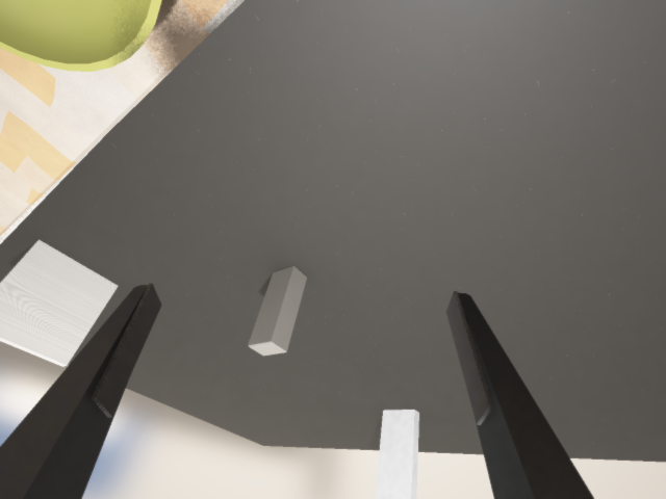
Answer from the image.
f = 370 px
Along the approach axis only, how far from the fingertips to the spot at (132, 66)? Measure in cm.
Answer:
Still 12.3 cm.
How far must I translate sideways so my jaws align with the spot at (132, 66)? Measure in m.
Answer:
Should be 0.089 m left.
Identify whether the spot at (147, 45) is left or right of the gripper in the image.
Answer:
For the spot at (147, 45), it's left.
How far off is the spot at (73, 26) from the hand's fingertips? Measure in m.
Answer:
approx 0.151 m
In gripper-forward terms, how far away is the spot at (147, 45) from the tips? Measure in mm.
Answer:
The spot at (147, 45) is 119 mm ahead.
